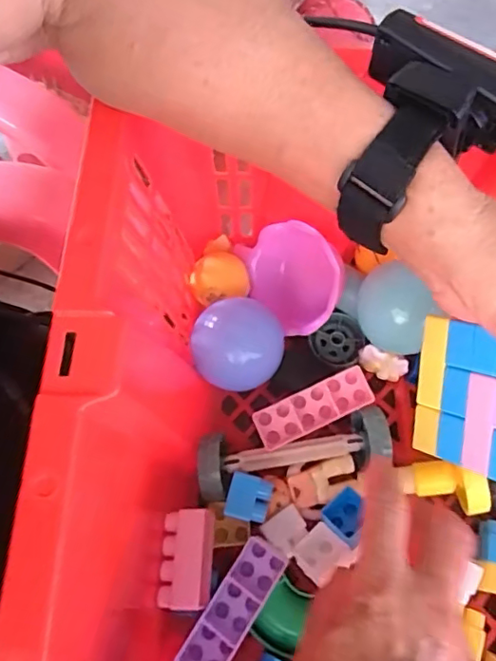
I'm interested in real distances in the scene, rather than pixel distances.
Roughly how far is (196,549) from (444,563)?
13.2 centimetres

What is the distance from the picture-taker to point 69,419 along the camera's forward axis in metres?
0.22

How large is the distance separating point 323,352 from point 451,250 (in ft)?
0.59

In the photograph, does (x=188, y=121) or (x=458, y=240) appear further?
(x=188, y=121)

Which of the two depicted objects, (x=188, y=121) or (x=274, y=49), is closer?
(x=274, y=49)

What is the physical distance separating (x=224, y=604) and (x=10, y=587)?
14.6cm

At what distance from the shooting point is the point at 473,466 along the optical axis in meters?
0.26

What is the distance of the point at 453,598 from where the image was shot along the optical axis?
23.4 cm

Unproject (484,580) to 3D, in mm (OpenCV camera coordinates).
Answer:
(133, 136, 312)

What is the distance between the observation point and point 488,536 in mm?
322

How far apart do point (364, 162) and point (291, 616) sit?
0.26 m

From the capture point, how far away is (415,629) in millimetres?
221

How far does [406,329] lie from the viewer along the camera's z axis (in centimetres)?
32.8

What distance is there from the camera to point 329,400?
0.35 m

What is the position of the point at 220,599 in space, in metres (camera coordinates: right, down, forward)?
(-0.012, 0.142, 0.316)

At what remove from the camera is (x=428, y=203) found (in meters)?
0.20

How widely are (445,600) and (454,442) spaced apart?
72 millimetres

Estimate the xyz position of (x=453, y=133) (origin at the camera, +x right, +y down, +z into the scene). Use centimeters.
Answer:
(8.5, -8.1, 21.0)

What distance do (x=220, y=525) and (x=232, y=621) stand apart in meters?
0.05

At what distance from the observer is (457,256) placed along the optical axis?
8.04 inches
